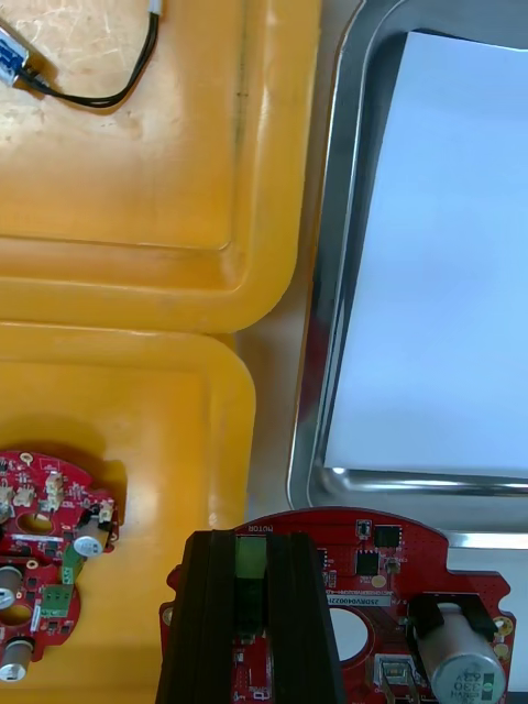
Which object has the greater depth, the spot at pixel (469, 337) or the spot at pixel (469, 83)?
The spot at pixel (469, 337)
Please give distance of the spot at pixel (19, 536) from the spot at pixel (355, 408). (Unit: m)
0.20 m
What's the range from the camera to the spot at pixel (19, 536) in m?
0.24 m
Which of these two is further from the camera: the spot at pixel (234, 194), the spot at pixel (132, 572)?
The spot at pixel (132, 572)
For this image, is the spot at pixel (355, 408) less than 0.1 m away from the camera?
No
